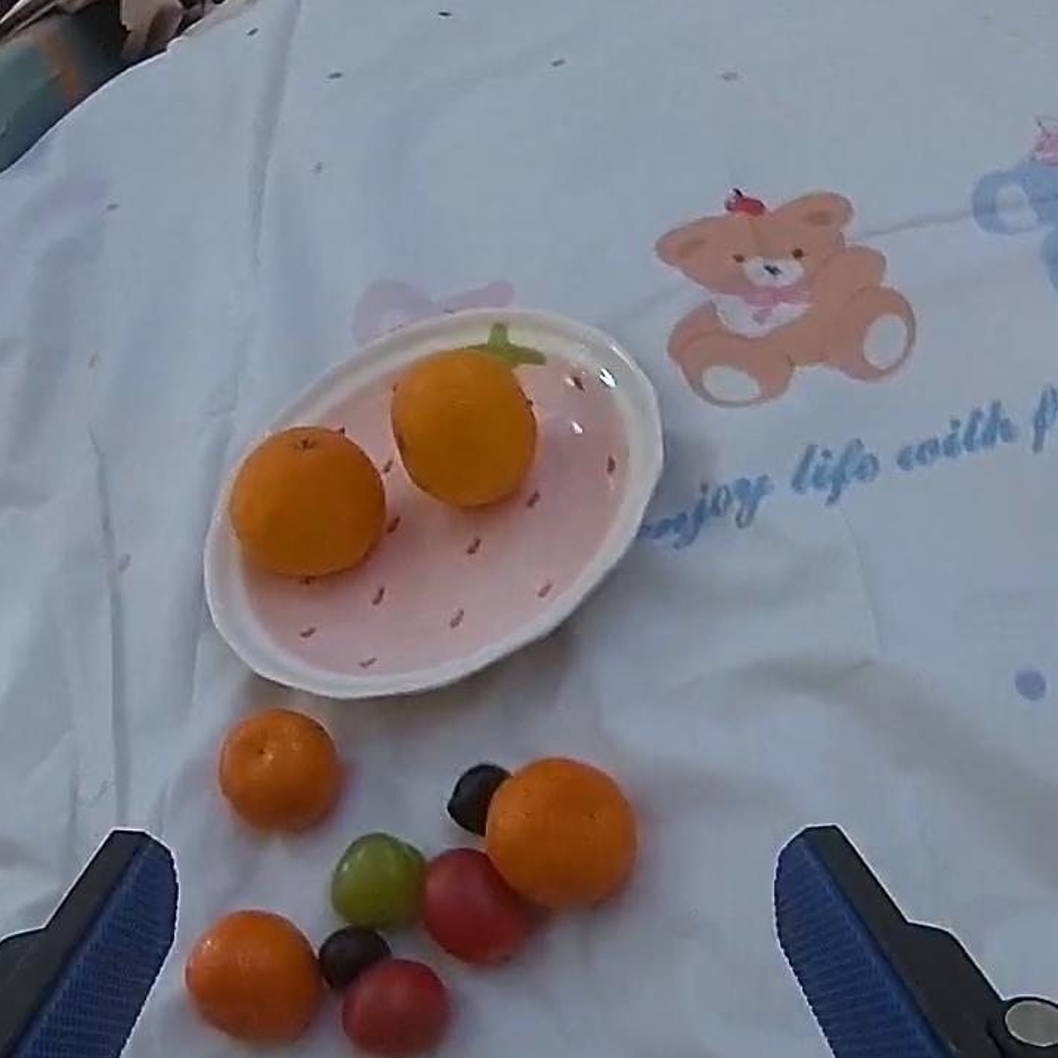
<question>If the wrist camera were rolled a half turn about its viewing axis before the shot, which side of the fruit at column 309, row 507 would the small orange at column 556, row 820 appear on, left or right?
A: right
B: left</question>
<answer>B</answer>
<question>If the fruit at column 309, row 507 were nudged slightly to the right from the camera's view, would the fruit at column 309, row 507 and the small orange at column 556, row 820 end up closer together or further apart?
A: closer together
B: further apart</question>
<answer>A</answer>
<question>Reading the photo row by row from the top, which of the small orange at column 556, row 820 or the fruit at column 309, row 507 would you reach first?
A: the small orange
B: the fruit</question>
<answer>B</answer>
